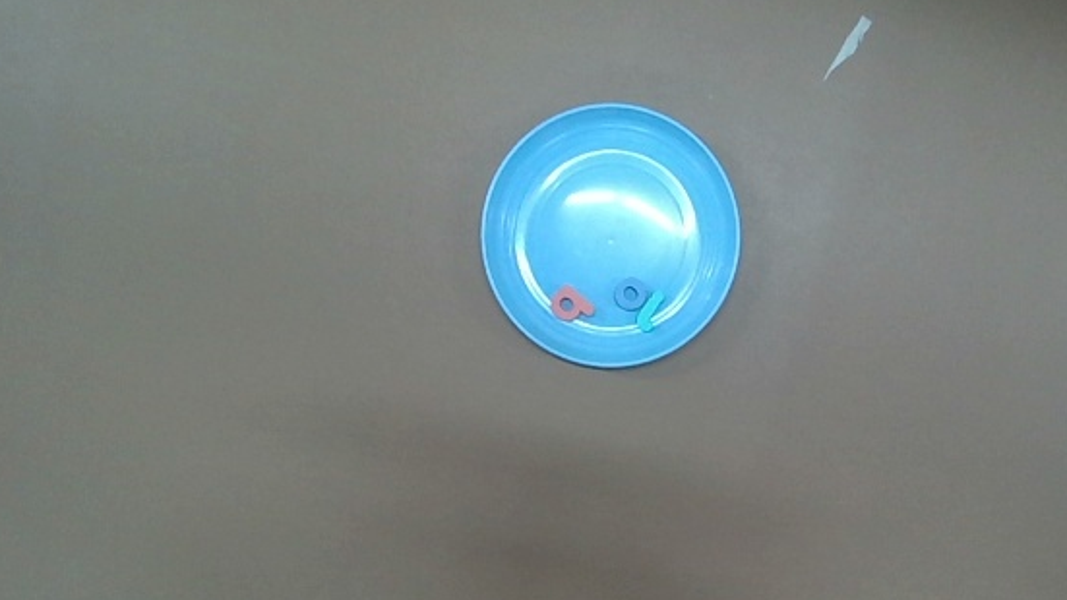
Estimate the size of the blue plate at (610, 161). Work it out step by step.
True span ≈ 19.9 cm
Edges: (610, 103), (610, 368)
Span in the image = 368 - 103 = 265 px
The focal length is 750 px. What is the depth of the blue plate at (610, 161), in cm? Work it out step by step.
Depth = focal length · true span / span in the image = 750 · 19.9 / 265 = 56.3 cm
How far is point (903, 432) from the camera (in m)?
0.609
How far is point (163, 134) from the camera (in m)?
0.591
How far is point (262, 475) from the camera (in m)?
0.630
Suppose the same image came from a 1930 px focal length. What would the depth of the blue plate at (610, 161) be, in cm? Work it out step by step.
Depth = focal length · true span / span in the image = 1930 · 19.9 / 265 = 144.9 cm
